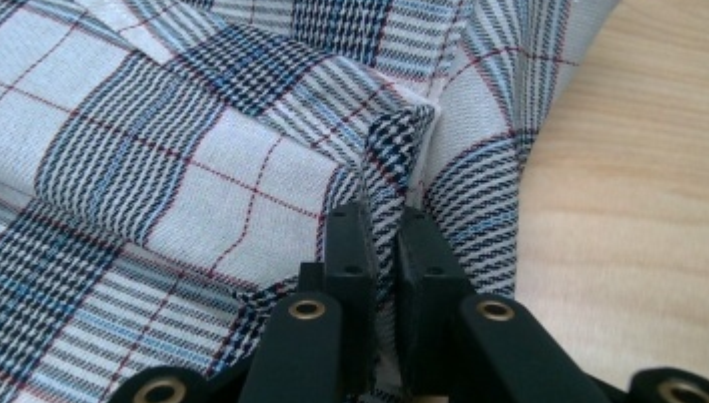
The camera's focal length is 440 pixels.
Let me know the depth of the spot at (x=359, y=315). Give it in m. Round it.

That's 0.07 meters.

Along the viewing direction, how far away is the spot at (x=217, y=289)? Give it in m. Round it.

The depth is 0.09 meters.

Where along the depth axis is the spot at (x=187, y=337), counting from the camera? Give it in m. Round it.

Approximately 0.08 meters.

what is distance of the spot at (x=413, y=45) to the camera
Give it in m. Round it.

Close to 0.14 meters.

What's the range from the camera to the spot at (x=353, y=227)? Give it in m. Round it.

Close to 0.09 meters.

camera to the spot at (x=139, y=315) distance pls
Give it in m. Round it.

I'd say 0.09 meters.

